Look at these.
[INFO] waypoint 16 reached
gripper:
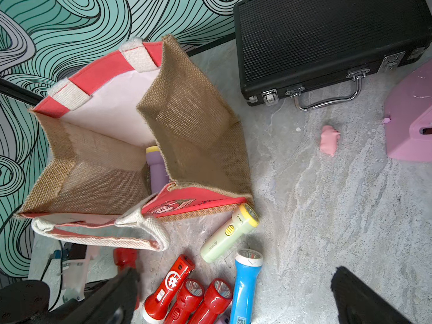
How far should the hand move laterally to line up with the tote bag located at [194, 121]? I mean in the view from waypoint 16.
left: 5.3 cm
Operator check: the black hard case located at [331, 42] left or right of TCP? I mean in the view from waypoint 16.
right
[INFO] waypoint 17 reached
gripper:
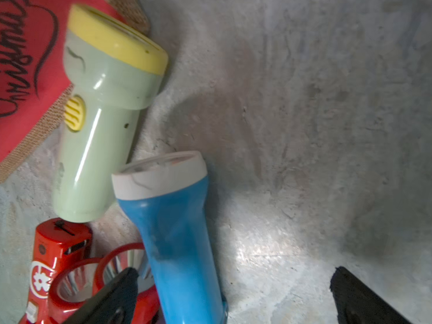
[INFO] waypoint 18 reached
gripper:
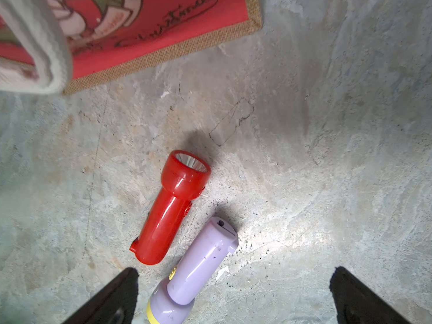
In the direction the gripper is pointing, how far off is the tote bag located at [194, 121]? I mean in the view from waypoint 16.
21.4 cm
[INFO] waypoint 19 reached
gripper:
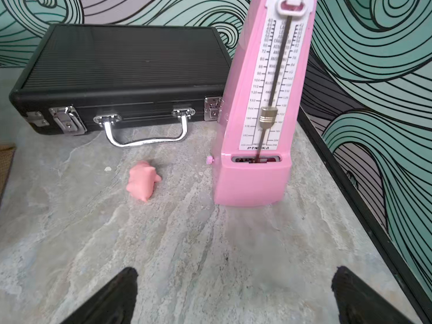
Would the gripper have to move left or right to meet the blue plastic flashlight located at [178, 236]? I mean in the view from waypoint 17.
left
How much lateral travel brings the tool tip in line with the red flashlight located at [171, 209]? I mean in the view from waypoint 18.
left: 5.9 cm
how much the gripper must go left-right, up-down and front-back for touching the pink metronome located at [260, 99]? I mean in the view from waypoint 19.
right: 2.7 cm / up: 5.8 cm / forward: 12.8 cm
